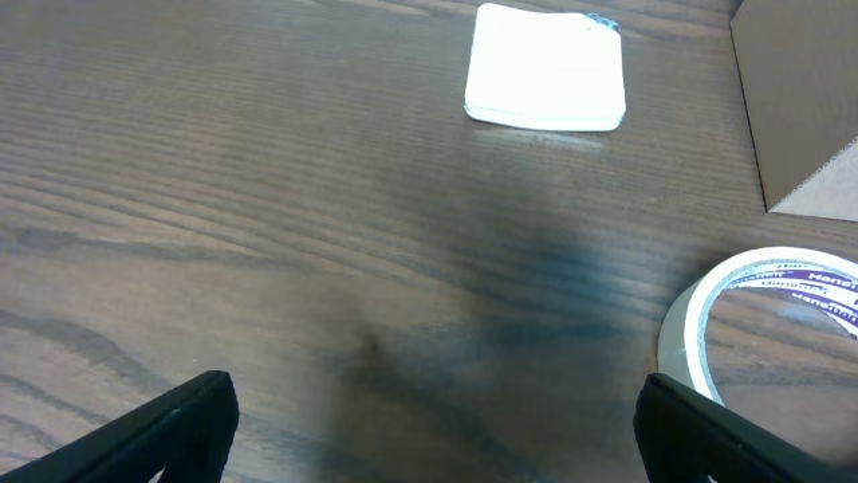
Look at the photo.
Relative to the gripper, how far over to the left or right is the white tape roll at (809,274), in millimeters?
144 mm right
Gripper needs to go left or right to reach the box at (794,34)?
Right
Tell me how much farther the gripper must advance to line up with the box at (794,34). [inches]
5.7 in
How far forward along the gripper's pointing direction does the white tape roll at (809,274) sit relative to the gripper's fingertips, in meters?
0.072 m
